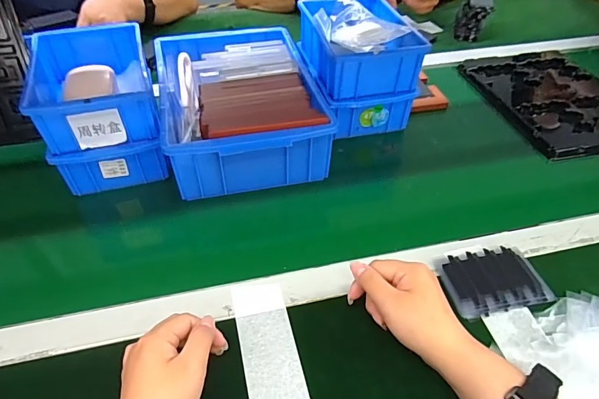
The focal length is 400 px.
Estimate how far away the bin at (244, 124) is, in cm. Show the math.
Endpoints: (160, 126), (336, 126)
True size ≈ 24.9 cm
Size in the image = 336 - 160 = 176 px
Distance from the camera = focal length * true size / size in the image = 400 * 24.9 / 176 = 56.6 cm
